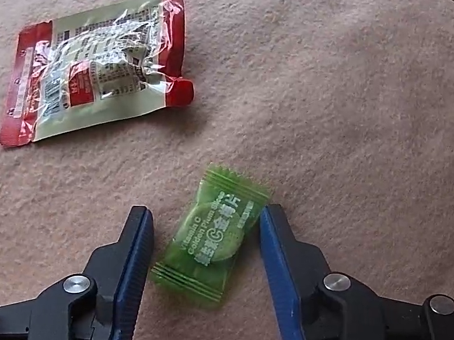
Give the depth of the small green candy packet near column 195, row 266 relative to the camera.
0.112 m
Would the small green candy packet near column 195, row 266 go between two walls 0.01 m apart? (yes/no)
no
